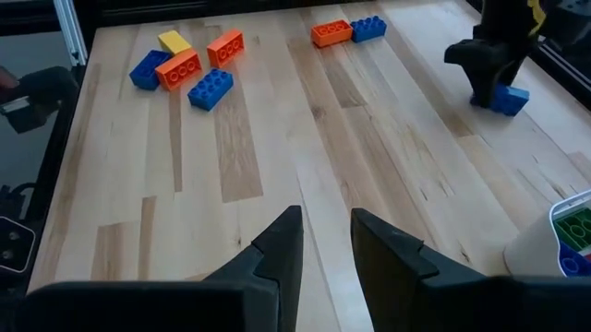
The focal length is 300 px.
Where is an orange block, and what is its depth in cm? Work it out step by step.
Position in the image: (181, 67)
Edge pixels: (160, 81), (198, 57)
Apparent span = √((198 - 160)² + (81 - 57)²) = 45 px
Real span ≈ 6.9 cm
Distance = focal length × real span / apparent span = 300 × 6.9 / 45 = 46.0 cm
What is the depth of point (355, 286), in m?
0.288
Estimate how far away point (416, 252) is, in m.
0.070
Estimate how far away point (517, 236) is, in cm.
29.4
